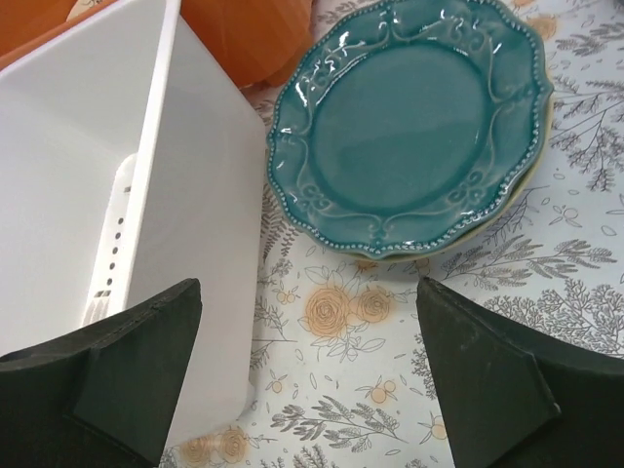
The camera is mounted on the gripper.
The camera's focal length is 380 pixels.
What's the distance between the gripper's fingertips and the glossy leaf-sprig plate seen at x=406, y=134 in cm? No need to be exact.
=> 17 centimeters from the fingertips.
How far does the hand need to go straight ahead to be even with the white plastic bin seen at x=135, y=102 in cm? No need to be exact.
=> Around 28 centimeters forward.
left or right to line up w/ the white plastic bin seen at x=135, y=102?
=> I'm going with left.
